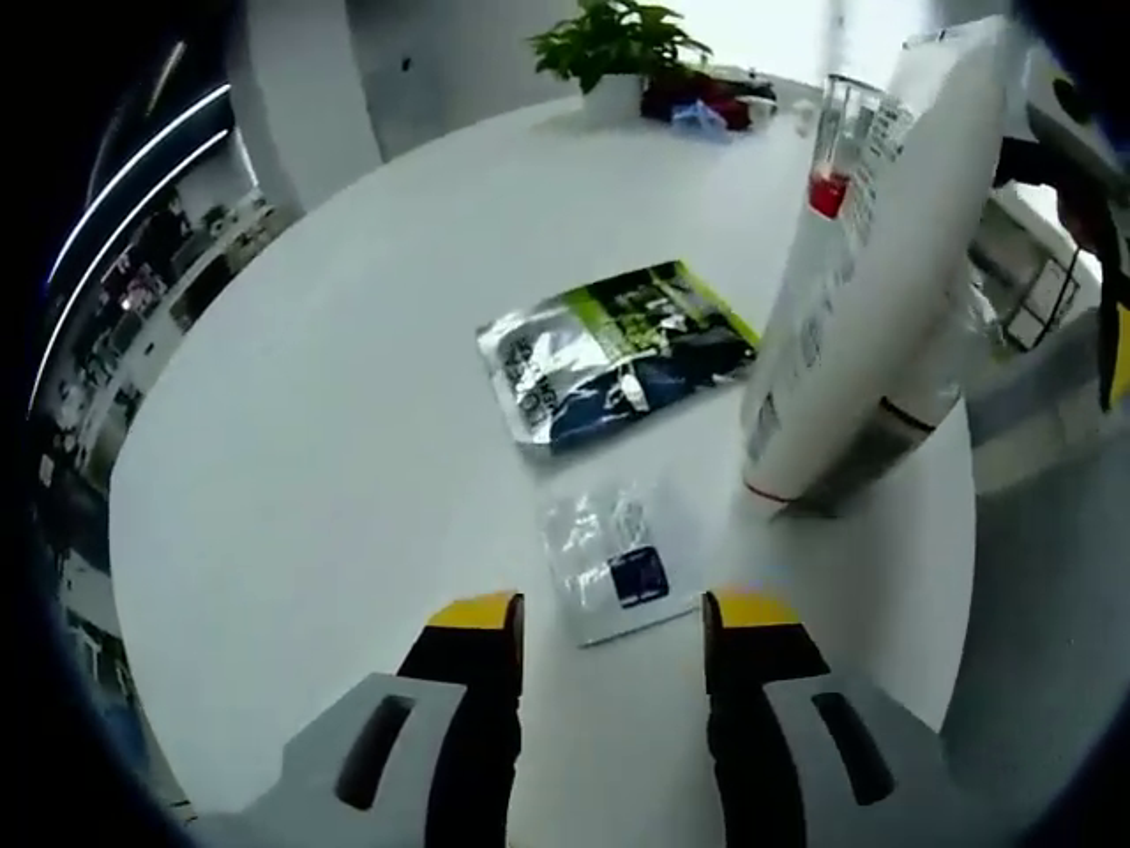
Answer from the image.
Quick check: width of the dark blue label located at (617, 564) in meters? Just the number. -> 0.022
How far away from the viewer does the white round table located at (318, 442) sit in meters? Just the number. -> 0.196
